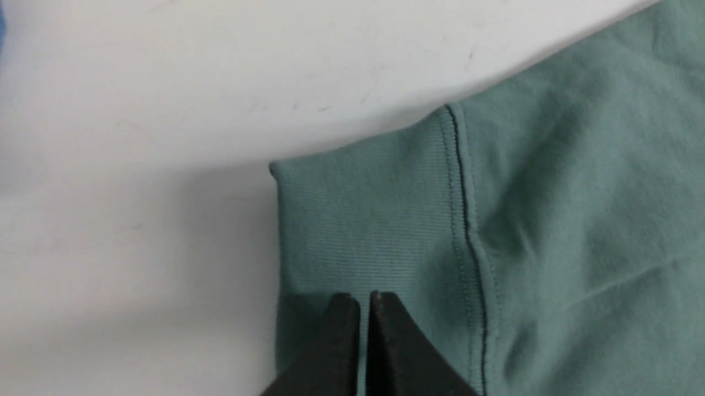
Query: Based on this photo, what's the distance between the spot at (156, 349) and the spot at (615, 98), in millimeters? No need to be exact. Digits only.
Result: 176
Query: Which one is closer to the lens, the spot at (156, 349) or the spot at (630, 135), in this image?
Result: spot at (156, 349)
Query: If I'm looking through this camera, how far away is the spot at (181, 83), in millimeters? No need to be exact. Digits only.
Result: 164
